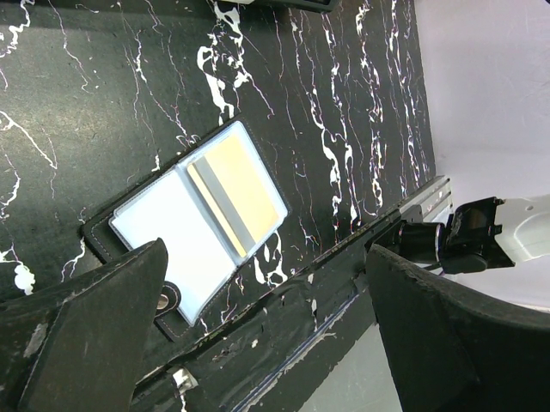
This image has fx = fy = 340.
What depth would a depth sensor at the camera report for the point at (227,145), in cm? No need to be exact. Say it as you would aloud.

Twenty-six centimetres

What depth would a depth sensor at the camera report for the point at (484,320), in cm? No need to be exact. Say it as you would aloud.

Seven centimetres

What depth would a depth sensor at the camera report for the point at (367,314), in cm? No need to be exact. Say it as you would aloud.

Forty-four centimetres

